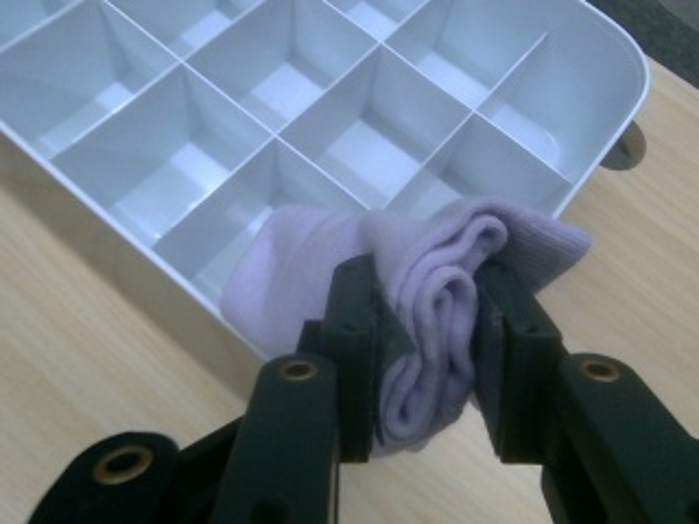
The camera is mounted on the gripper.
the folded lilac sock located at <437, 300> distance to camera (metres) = 0.087
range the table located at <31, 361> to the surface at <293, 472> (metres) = 0.243
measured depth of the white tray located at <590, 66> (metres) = 0.252
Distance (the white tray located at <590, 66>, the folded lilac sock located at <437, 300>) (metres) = 0.232
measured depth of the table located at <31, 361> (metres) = 0.241
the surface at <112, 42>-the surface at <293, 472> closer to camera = surface at <293, 472>
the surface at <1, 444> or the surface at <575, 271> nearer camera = surface at <1, 444>
